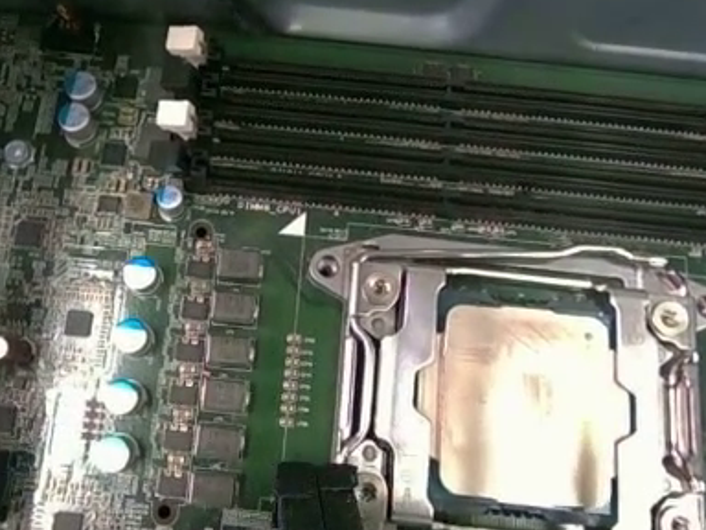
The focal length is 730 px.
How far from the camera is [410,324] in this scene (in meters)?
0.175

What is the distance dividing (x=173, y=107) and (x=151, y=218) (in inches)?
1.15

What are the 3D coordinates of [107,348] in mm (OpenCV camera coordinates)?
(-59, 20, 171)

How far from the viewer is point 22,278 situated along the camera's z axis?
0.564 feet

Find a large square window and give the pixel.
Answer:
(523, 282)

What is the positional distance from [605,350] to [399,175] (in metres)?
0.064

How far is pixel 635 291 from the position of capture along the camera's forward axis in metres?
0.185

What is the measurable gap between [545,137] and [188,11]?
99 millimetres

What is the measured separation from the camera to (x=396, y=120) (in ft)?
0.619

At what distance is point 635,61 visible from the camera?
200mm

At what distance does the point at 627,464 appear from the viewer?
0.174 metres

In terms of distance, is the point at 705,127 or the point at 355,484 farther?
the point at 705,127

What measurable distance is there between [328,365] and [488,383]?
0.037 metres

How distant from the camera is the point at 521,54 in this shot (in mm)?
201

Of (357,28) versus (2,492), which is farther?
(357,28)

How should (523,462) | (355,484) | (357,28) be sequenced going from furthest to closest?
(357,28)
(523,462)
(355,484)

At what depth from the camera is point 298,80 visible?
188 millimetres

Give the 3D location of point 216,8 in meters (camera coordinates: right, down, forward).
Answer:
(-0.036, -0.067, 0.185)
